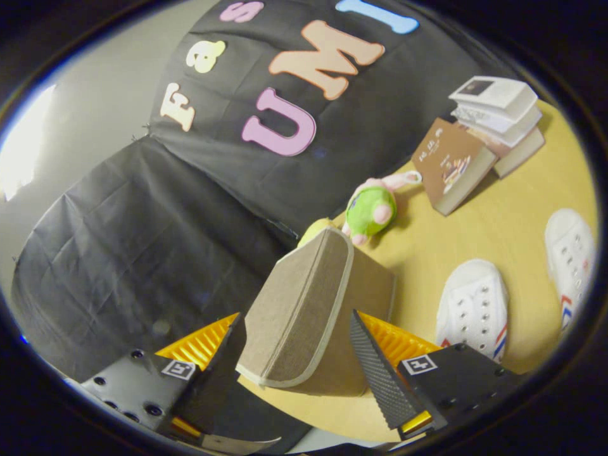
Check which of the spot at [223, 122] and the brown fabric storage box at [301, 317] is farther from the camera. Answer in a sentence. Of the spot at [223, 122] and the brown fabric storage box at [301, 317], the one with the larger depth is the spot at [223, 122].
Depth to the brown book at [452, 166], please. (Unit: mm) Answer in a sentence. The depth of the brown book at [452, 166] is 308 millimetres.
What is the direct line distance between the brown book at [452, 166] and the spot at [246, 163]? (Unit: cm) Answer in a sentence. The spot at [246, 163] lies at a distance from the brown book at [452, 166] of about 91.2 centimetres.
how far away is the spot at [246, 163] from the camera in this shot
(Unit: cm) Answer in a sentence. The camera is separated from the spot at [246, 163] by 97.5 centimetres.
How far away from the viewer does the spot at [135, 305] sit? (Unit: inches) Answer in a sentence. The camera is separated from the spot at [135, 305] by 23.2 inches.
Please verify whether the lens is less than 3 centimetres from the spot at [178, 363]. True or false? false
